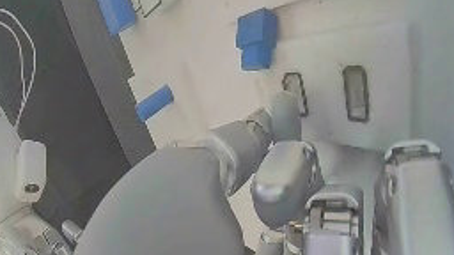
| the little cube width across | 23 mm |
